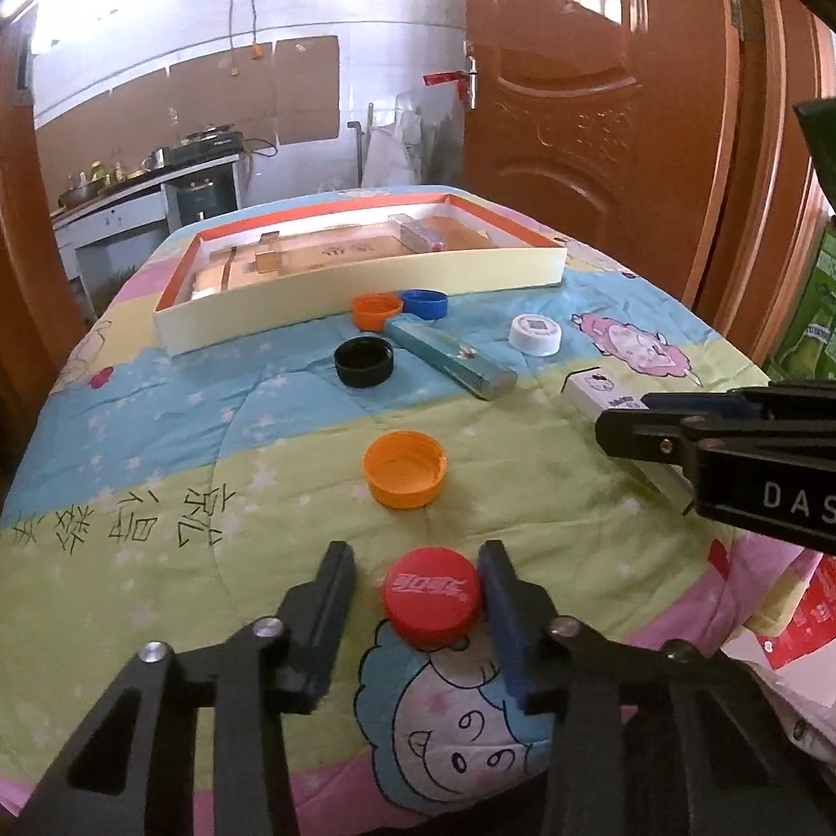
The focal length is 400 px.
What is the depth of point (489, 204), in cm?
53.6
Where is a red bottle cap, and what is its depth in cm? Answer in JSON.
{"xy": [432, 603], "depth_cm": 10.5}
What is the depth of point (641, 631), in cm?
10.7
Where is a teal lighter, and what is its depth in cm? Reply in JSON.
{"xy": [451, 355], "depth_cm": 19.2}
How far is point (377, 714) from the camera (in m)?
0.094
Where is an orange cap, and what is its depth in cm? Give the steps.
Pixel: (375, 310)
Edge pixels: (352, 313), (402, 311)
Size in the image = √((402 - 352)² + (313 - 311)²) = 50 px
Actual size ≈ 3.0 cm
Depth = focal length · actual size / size in the image = 400 · 3.0 / 50 = 24.0 cm
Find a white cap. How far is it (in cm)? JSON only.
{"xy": [535, 333], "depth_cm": 20.7}
